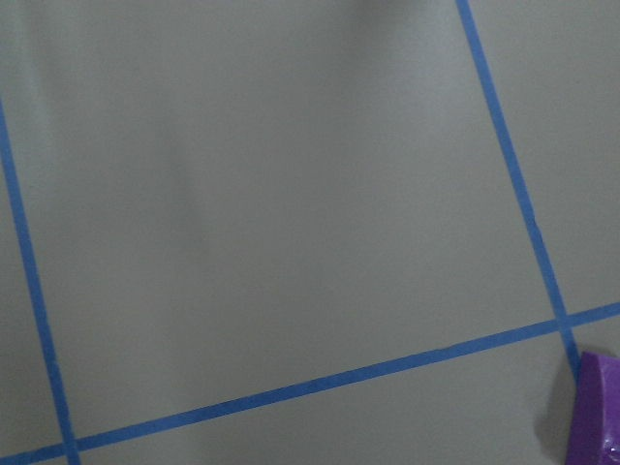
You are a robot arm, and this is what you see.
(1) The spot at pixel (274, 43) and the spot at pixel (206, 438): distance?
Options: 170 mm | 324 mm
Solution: 324 mm
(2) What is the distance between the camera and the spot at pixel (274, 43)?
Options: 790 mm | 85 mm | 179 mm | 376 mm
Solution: 376 mm
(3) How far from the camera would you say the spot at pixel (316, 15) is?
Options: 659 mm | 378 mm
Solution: 378 mm
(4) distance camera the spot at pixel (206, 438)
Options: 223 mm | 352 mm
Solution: 352 mm
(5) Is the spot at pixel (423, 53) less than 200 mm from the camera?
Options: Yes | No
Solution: No
